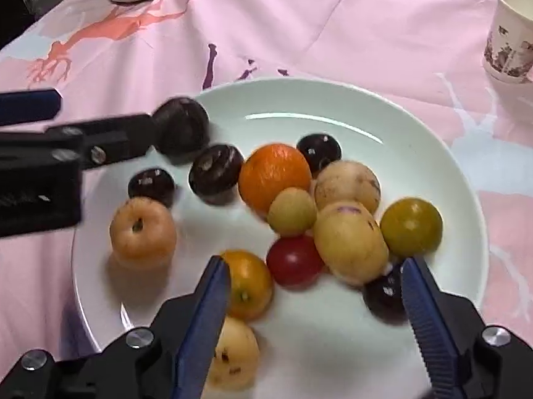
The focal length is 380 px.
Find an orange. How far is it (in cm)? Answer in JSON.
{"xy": [277, 167], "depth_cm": 22.3}
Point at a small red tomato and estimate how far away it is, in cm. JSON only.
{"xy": [294, 261], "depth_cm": 20.2}
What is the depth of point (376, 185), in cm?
23.0
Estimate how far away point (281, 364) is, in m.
0.188
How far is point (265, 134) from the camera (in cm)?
28.9
